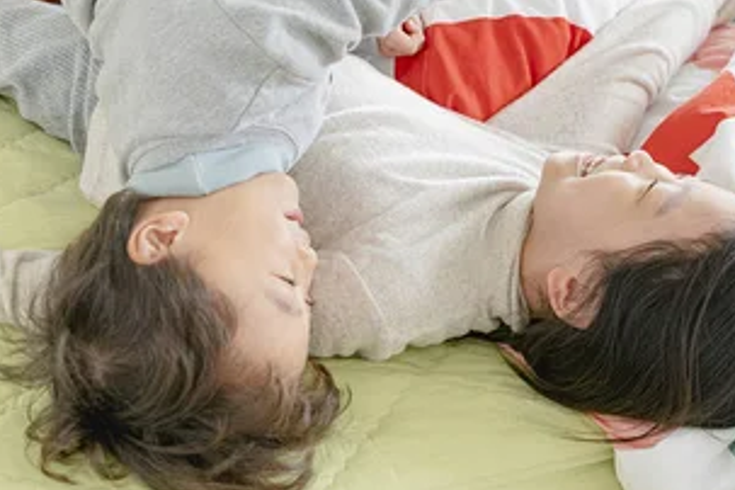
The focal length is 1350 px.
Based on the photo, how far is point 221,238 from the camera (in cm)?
117

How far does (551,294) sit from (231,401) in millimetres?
353

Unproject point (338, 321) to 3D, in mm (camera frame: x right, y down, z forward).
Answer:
(-28, 72, 1283)

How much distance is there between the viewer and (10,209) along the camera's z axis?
1.43 metres

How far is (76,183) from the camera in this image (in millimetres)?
1510

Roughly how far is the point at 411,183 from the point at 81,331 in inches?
14.9

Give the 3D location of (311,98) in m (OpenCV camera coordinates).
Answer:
(-0.06, -0.14, 1.33)

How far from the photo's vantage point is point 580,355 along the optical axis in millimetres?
1294

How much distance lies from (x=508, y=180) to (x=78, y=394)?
0.51 m

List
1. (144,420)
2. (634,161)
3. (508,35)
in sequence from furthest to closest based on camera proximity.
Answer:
(508,35), (634,161), (144,420)

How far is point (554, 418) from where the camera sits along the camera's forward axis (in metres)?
1.30

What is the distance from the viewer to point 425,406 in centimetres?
129

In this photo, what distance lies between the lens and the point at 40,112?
1.56 m

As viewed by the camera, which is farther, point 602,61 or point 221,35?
point 602,61

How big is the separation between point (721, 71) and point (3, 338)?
0.87m

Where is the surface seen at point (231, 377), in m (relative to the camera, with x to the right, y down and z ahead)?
(-0.11, 0.11, 1.13)

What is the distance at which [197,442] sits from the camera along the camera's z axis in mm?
1127

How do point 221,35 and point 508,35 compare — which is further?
point 508,35

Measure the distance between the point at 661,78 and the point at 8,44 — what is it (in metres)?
0.77

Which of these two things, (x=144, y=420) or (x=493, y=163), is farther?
(x=493, y=163)

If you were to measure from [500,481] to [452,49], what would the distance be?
1.98ft

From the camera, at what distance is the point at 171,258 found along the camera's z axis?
3.77ft

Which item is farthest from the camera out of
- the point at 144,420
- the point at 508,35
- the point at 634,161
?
the point at 508,35
